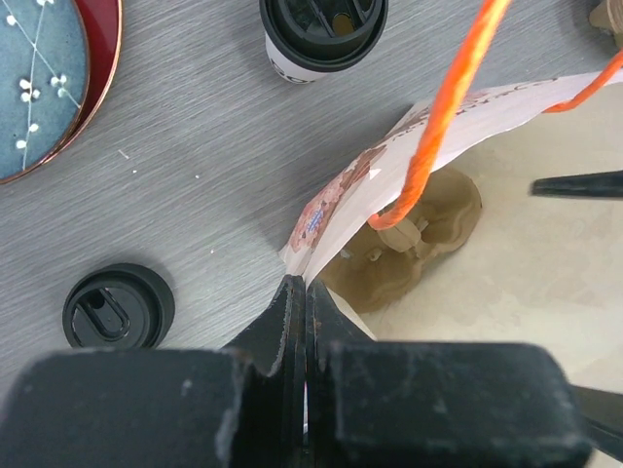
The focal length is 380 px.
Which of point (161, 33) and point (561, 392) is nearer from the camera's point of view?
point (561, 392)

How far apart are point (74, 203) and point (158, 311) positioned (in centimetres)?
12.5

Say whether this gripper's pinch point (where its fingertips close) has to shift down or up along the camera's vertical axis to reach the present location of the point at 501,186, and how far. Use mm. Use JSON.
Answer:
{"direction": "up", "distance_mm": 59}

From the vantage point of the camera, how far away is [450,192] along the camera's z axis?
13.93 inches

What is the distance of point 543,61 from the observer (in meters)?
0.411

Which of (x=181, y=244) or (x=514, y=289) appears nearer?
(x=514, y=289)

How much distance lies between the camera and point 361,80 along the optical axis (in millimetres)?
377

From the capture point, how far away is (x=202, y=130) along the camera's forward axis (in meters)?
0.356

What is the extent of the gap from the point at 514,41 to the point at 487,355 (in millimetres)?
471

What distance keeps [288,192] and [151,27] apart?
0.624ft

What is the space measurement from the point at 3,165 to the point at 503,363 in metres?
0.386

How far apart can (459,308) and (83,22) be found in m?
0.381

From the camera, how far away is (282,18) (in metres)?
0.241

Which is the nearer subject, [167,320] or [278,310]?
[278,310]

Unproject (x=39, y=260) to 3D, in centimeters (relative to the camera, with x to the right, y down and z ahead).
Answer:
(-25.0, 2.3, 34.6)

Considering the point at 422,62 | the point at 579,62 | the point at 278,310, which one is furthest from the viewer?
the point at 579,62

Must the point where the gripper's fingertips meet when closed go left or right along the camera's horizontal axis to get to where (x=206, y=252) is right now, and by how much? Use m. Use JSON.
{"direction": "left", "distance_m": 0.100}

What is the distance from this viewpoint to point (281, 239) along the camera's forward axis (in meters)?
0.386

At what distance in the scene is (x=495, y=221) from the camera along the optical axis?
0.320m

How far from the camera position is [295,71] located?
297 millimetres

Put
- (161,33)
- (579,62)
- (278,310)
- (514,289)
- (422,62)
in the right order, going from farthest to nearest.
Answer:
(579,62), (422,62), (161,33), (514,289), (278,310)

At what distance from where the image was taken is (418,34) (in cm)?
38.1

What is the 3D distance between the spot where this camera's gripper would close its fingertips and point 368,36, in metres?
0.203

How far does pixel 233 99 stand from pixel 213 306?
20.1 centimetres

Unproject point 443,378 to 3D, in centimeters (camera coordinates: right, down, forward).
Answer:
(1.1, 1.2, 3.3)

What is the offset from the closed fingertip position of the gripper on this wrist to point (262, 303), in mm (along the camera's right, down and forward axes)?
(-48, 51, 243)

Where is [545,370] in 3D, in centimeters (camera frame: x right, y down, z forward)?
(2.1, 1.2, 3.3)
